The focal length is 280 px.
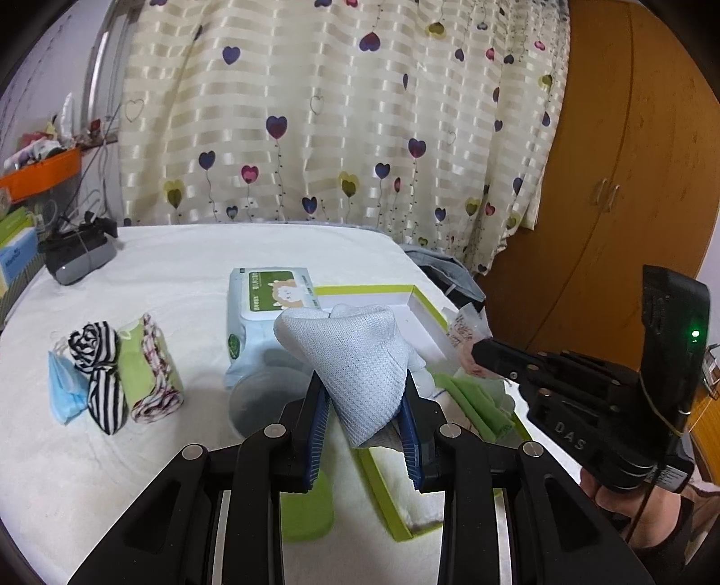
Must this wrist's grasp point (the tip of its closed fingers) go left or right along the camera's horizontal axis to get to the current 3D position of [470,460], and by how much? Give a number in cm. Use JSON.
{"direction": "right", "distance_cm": 3.1}

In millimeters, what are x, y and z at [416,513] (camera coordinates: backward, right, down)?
(-151, 40, 145)

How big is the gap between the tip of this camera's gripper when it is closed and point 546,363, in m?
0.13

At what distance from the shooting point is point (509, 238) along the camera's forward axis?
97.0cm

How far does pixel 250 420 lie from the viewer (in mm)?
159

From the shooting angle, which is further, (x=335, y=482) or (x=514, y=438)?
(x=514, y=438)

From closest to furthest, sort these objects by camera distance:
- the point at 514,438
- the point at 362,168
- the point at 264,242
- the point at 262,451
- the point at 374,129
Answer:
1. the point at 262,451
2. the point at 514,438
3. the point at 264,242
4. the point at 374,129
5. the point at 362,168

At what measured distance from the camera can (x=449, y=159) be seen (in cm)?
76.9

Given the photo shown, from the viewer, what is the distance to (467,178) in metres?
0.83

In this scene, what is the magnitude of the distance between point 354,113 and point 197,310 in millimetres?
621

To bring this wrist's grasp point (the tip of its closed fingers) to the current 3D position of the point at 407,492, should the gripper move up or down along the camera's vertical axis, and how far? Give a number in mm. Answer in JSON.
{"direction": "down", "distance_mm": 99}

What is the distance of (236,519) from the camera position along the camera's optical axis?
0.140 feet

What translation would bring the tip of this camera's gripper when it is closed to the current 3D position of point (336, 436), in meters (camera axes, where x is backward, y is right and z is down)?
(-0.088, -0.020, 0.077)

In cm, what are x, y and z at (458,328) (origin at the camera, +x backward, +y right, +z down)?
(-20.3, 7.5, 1.7)

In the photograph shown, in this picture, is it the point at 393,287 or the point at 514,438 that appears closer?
the point at 514,438

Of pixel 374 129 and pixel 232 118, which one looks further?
pixel 374 129

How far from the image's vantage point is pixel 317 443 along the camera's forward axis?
80 mm

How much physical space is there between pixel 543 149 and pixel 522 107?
0.571 ft

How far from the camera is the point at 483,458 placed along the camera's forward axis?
0.207 ft

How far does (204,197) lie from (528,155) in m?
1.01

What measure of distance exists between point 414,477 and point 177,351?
275 millimetres

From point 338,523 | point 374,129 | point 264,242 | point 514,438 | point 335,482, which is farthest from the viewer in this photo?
point 374,129

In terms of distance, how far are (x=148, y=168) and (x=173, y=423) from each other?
0.57 m

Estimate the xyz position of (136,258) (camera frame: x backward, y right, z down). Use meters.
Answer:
(-0.350, -0.375, -0.079)

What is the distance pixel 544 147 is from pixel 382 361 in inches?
41.95

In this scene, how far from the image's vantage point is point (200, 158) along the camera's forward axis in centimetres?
50.3

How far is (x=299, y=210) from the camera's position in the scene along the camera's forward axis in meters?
0.70
